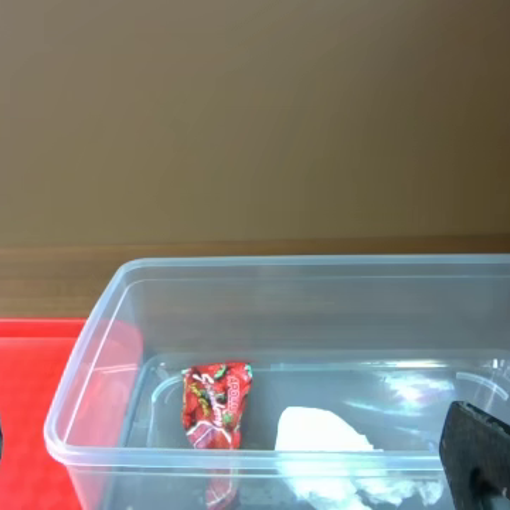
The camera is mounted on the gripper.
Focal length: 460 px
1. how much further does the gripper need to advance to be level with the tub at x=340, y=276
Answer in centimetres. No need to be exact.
~23 cm
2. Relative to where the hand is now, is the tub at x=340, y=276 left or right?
right
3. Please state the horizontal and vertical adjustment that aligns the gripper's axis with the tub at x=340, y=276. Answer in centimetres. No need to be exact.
right by 9 cm and down by 9 cm
